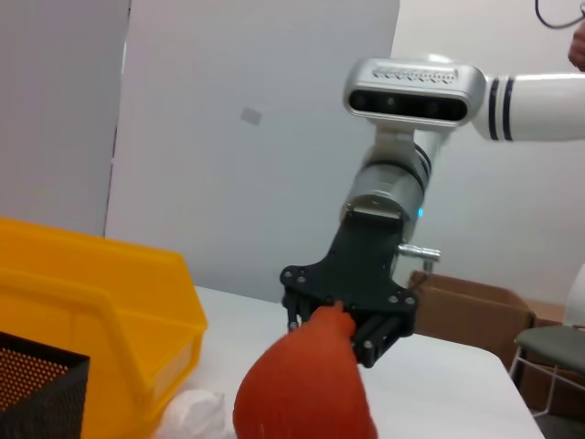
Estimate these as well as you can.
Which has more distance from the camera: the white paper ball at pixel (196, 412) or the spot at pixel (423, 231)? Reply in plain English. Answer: The spot at pixel (423, 231) is deeper.
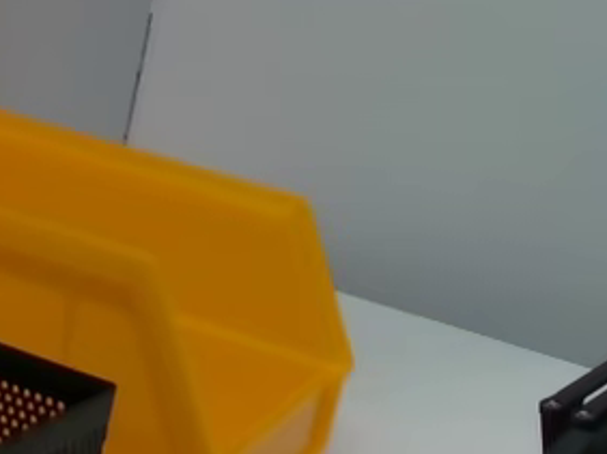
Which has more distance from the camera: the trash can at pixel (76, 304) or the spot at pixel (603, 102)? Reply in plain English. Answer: The spot at pixel (603, 102) is deeper.
